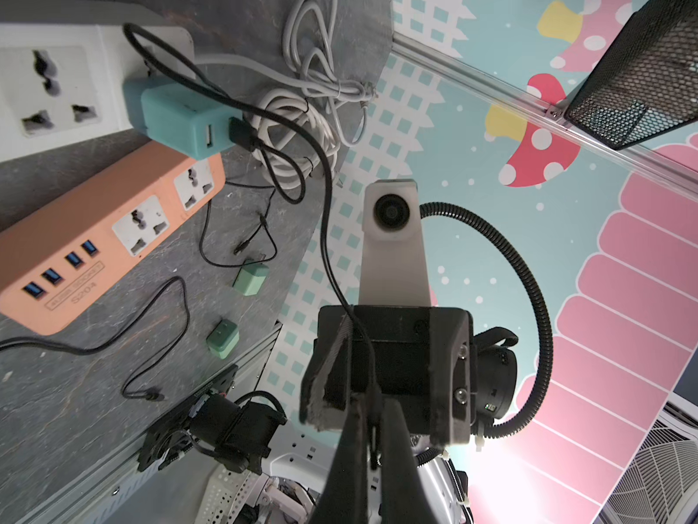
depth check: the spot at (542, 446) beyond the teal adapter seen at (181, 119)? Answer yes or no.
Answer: yes
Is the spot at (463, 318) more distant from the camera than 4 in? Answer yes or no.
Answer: yes
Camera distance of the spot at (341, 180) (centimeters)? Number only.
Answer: 76.1
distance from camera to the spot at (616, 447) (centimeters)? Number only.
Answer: 66.8
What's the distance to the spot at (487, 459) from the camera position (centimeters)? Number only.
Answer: 73.1
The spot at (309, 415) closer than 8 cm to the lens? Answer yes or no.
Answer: no
